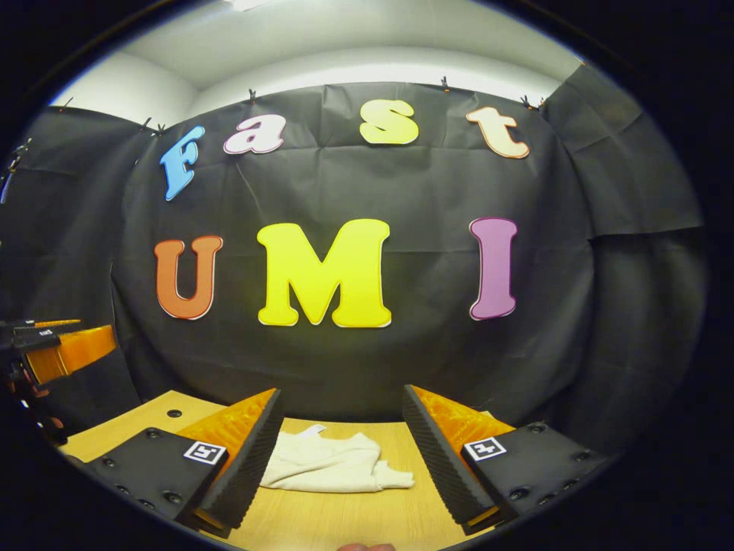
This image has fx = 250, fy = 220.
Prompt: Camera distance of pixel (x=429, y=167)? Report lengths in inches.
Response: 25.4in

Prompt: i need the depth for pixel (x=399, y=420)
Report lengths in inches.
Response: 23.8in

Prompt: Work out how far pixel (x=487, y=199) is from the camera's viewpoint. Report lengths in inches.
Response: 24.7in

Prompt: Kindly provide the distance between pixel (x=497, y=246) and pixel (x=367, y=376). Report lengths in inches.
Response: 21.1in

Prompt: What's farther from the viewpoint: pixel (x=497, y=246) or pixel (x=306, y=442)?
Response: pixel (x=497, y=246)

